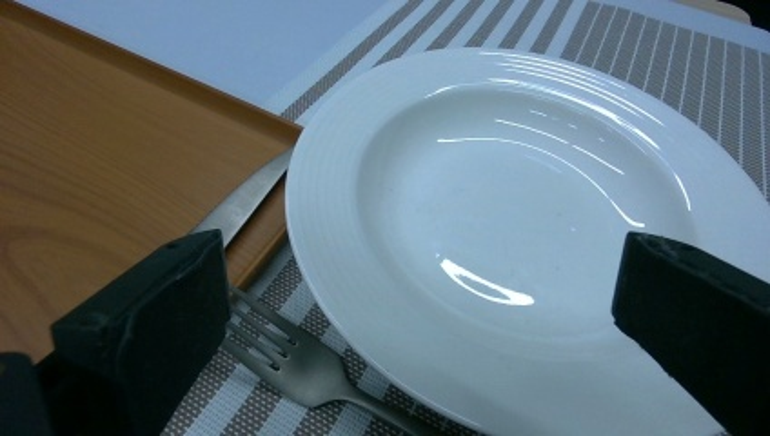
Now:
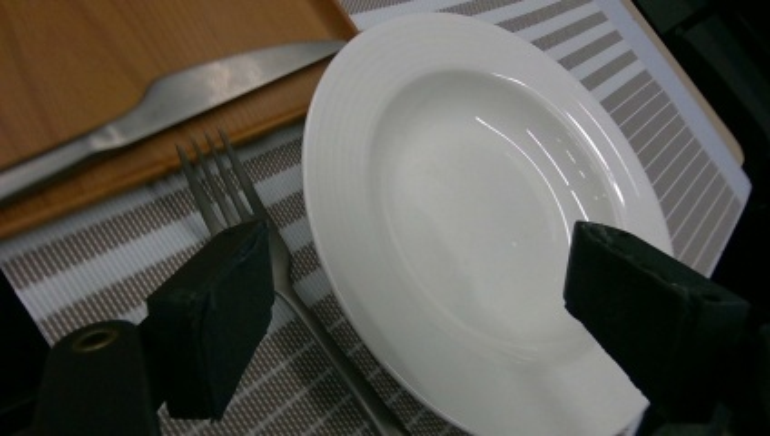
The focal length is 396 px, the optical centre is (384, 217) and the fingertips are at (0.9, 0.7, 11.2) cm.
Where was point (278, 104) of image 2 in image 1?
[268, 227]
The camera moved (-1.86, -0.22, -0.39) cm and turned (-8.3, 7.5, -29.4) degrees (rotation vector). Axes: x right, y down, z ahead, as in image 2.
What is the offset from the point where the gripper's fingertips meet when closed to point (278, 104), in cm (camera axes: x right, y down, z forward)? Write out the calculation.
In image 1: (268, 227)
Lens distortion: small
Corrected for the turn = (268, 227) rotated by (8.3, -7.5, 29.4) degrees = (235, 95)
Parallax in x = 235 - 278 = -43 px
Pixels from centre = 235 - 384 = -149 px
Depth = (focal length * move right - pixels from centre * move ahead) / parallax = (396 * (-1.86) - (-149) * (-0.39)) / (-43) = (-736.56 - 58.11) / (-43) = -794.67 / (-43) = 18.5 cm
Right of the camera = (x - centre x) * depth / focal length = (278 - 384) * 18.5 / 396 = -5.0 cm
Down from the camera = (y - centre y) * depth / focal length = (104 - 217) * 18.5 / 396 = -5.3 cm
Offset = (right, down, depth) - fingertips = (-5.0, -5.3, 18.5) - (0.9, 0.7, 11.2) = (-5.9, -6.0, 7.3) cm
Between the fingers? no
